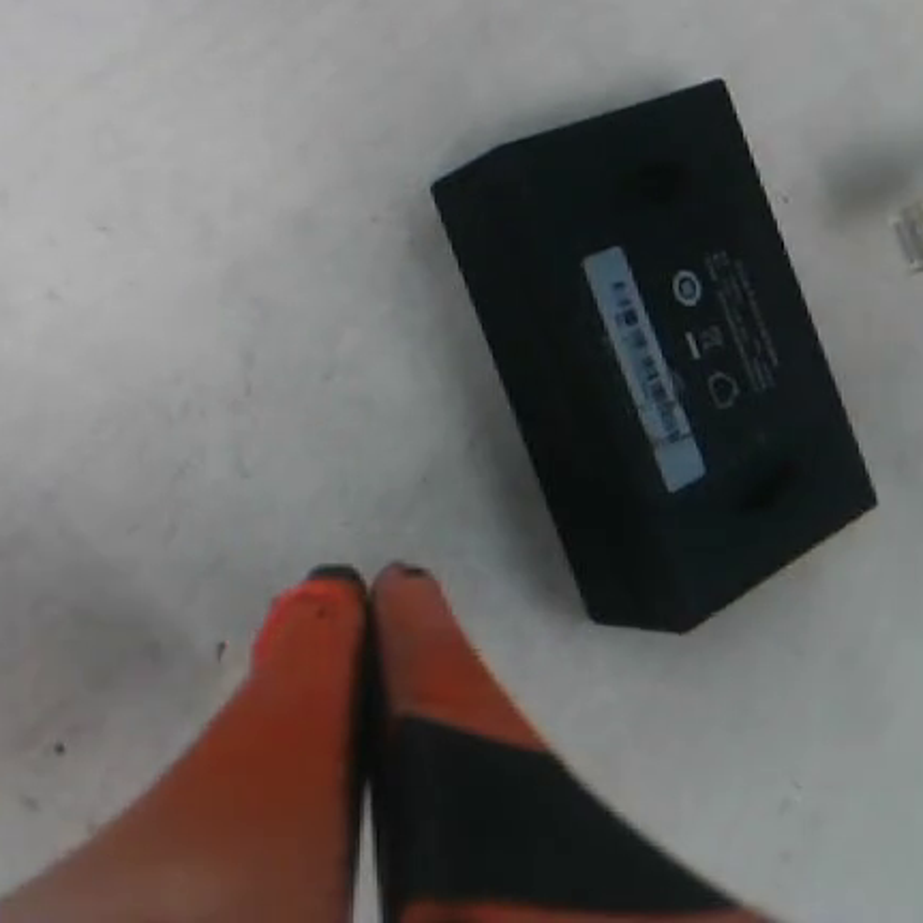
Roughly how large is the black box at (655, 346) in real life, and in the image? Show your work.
True size: about 7.9 cm
Endpoints: (574, 125), (745, 589)
Size in the image = sqrt((745 - 574)^2 + (589 - 125)^2) = 495 px
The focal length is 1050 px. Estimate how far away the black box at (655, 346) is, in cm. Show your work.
Depth = focal length * true size / size in the image = 1050 * 7.9 / 495 = 16.8 cm
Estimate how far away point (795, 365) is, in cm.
18.3
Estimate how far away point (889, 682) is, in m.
0.216
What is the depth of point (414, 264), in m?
0.177
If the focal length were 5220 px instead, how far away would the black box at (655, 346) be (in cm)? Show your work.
Depth = focal length * true size / size in the image = 5220 * 7.9 / 495 = 83.3 cm
